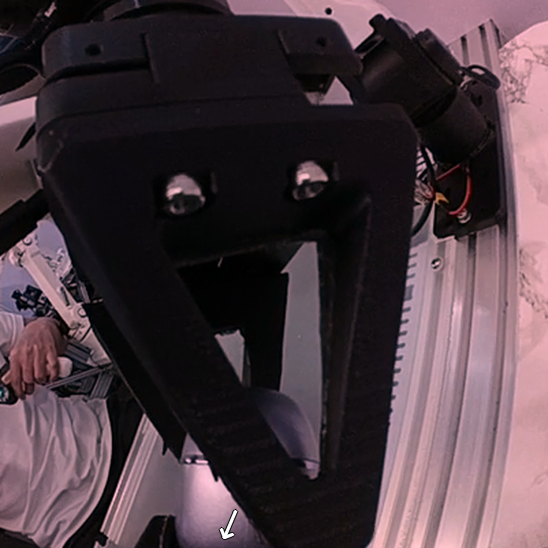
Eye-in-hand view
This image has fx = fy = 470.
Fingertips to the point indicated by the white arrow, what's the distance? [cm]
1.7
